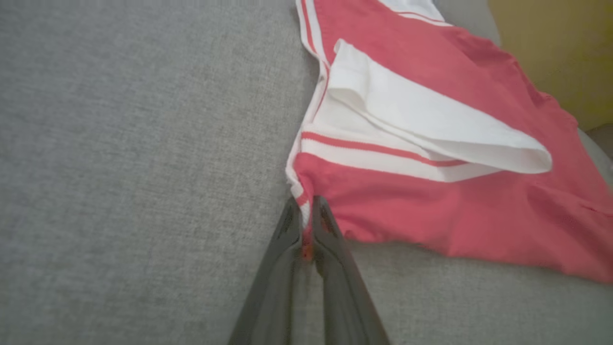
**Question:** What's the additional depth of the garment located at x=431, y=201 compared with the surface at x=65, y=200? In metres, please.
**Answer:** 0.045 m

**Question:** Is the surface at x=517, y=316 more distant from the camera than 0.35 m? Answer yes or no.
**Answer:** No

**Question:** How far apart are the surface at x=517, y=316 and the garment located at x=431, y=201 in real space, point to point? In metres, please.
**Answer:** 0.103 m

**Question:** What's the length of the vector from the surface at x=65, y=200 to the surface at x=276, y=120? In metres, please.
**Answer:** 0.088 m

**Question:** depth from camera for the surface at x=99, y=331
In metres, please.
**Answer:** 0.071 m

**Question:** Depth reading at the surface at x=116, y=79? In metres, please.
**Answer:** 0.097 m

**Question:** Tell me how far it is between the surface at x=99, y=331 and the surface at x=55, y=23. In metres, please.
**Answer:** 0.130 m

